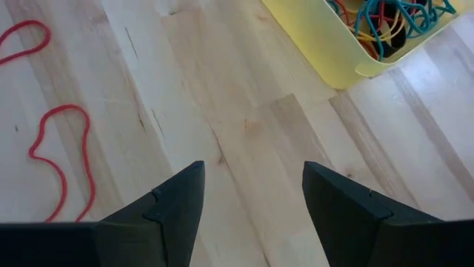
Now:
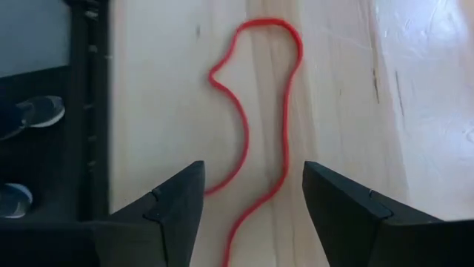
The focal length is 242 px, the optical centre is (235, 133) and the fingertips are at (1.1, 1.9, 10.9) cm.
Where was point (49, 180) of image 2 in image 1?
out of view
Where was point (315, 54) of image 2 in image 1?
[98, 116]
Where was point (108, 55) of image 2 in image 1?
out of view
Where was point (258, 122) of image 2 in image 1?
[71, 172]
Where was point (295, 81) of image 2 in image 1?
[89, 138]
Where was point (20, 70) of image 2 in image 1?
out of view
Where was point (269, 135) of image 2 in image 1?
[80, 178]
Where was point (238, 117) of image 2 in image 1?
[57, 174]
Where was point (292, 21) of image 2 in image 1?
[79, 101]
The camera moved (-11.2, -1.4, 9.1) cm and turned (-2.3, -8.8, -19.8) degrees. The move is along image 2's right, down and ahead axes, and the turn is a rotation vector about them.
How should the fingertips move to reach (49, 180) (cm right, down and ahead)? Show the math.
In image 1: out of view, so can't triangulate
Depth: about 10.4 cm
Right of the camera = (x - centre x) * depth / focal length = (49 - 235) * 10.4 / 242 = -8.0 cm
Down from the camera = (y - centre y) * depth / focal length = (180 - 133) * 10.4 / 242 = 2.0 cm
Offset = (right, down, depth) - fingertips = (-8.0, 2.0, 10.4) - (1.1, 1.9, 10.9) = (-9.1, 0.1, -0.5) cm
Between the fingers? no
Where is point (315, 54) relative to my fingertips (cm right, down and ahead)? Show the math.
In image 1: (98, 116)
Lens distortion: small
Without the rotation = (98, 116) rotated by (2.3, 8.8, 19.8) degrees = (156, 71)
Parallax in x = 156 - 315 = -159 px
Pixels from centre = 156 - 235 = -79 px
Depth = (focal length * move right - pixels from centre * move ahead) / parallax = (242 * (-11.2) - (-79) * 9.1) / (-159) = (-2710.4 - (-718.9)) / (-159) = -1991.5 / (-159) = 12.5 cm
Right of the camera = (x - centre x) * depth / focal length = (315 - 235) * 12.5 / 242 = 4.1 cm
Down from the camera = (y - centre y) * depth / focal length = (54 - 133) * 12.5 / 242 = -4.1 cm
Offset = (right, down, depth) - fingertips = (4.1, -4.1, 12.5) - (1.1, 1.9, 10.9) = (3.0, -6.0, 1.6) cm
Between the fingers? no
